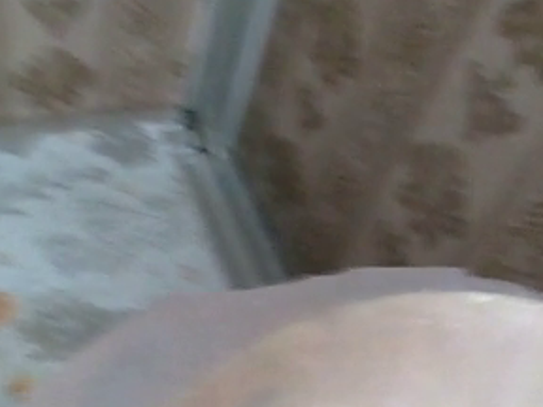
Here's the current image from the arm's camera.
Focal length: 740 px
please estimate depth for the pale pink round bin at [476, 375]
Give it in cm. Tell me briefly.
Close to 23.8 cm.
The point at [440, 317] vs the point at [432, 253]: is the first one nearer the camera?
Yes
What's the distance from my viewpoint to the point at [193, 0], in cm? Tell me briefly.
About 62.6 cm.
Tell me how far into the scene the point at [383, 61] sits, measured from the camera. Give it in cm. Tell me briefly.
About 47.9 cm from the camera.
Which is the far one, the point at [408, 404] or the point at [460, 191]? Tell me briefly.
the point at [460, 191]
